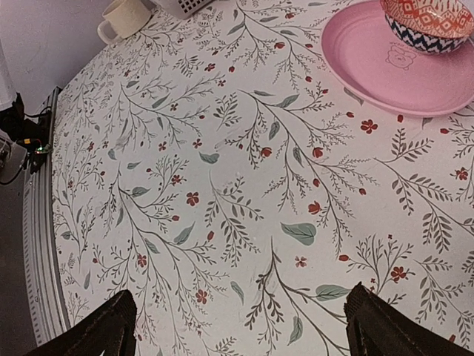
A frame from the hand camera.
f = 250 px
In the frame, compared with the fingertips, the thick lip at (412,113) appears higher.
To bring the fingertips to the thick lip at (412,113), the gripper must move 15.7 cm right, 5.9 cm up and 13.0 cm forward.
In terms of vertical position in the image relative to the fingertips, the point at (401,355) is further down.
